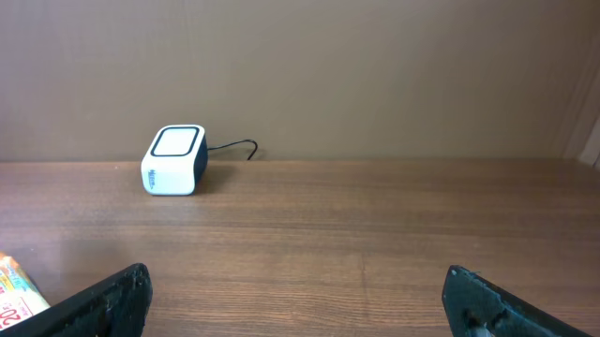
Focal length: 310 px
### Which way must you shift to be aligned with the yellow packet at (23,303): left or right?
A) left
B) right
A

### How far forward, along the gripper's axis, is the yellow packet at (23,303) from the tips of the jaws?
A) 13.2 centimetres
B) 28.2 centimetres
A

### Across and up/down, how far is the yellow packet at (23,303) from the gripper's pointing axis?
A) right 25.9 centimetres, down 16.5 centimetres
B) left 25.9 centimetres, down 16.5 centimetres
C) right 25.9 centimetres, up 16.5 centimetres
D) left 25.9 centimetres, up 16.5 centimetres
B

